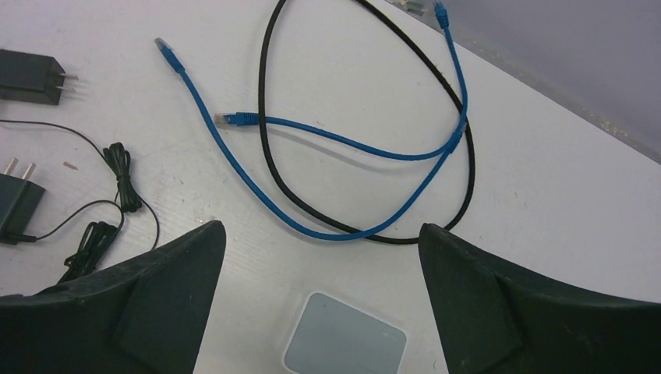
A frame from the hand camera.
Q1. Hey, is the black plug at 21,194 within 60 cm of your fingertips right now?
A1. Yes.

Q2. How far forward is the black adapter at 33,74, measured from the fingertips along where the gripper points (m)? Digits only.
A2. 0.16

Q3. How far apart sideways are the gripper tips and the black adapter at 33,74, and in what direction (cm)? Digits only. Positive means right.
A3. -24

